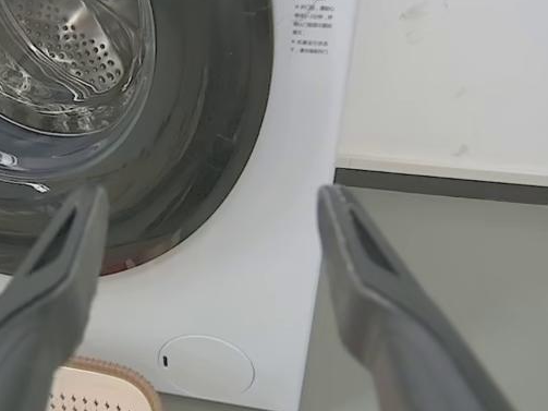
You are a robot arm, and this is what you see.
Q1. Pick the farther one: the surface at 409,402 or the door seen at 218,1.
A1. The door seen at 218,1.

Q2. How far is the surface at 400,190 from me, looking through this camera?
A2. 46.4 inches.

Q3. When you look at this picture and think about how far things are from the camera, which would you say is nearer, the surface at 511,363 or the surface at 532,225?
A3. The surface at 511,363.

